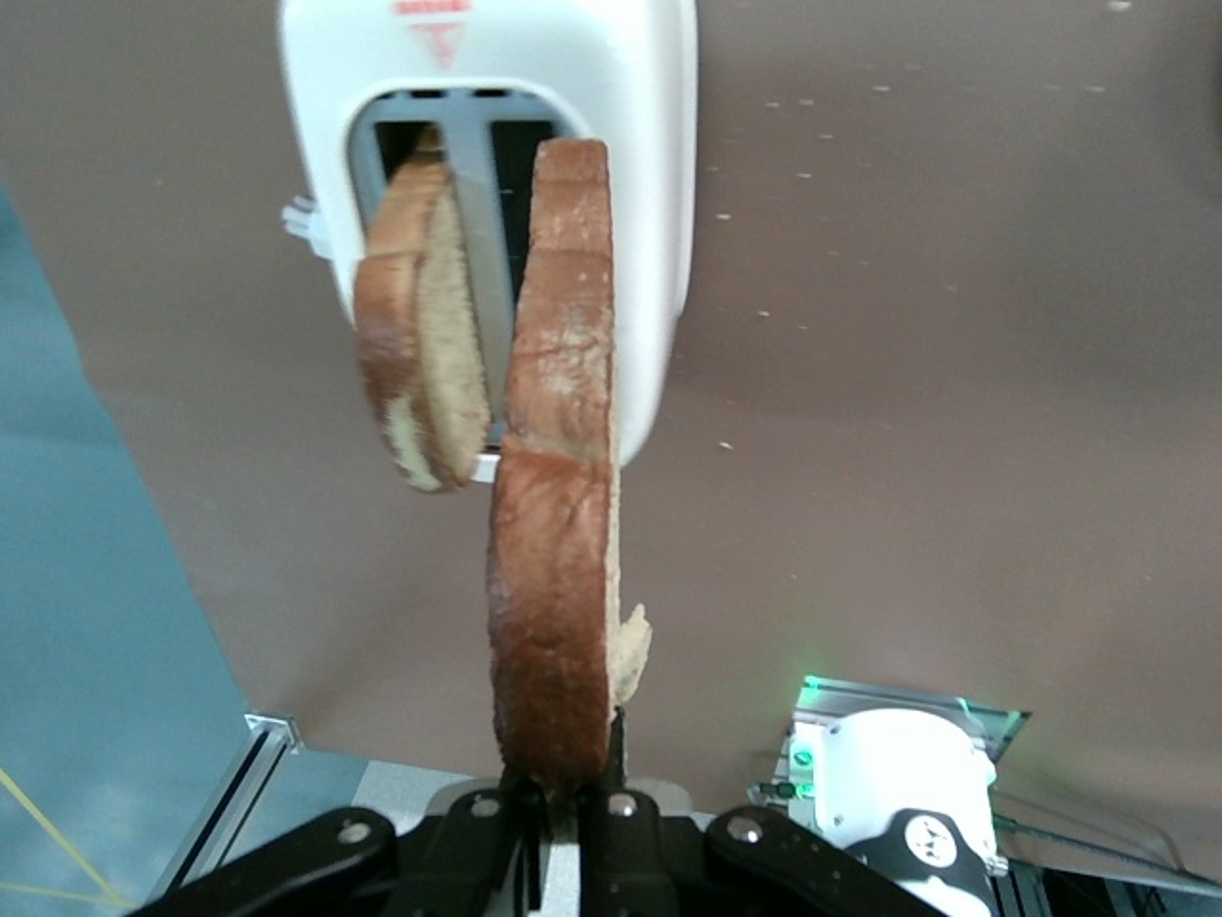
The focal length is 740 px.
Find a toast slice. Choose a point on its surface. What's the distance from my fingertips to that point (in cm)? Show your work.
Where the fingertips would meet: at (571, 745), depth ≈ 16.4 cm
Toast slice: at (554, 480), depth ≈ 11.6 cm
Forward = object depth − fingertip depth = 11.6 − 16.4 = -4.8 cm
Right of the fingertips ≈ 0.1 cm
Down from the fingertips ≈ -6.0 cm
Total distance = √(forward² + right² + down²) = √((-4.8)² + 0.1² + (-6.0)²) = 7.7 cm
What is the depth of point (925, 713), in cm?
63.5
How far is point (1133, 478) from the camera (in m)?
0.48
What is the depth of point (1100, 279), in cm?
40.7
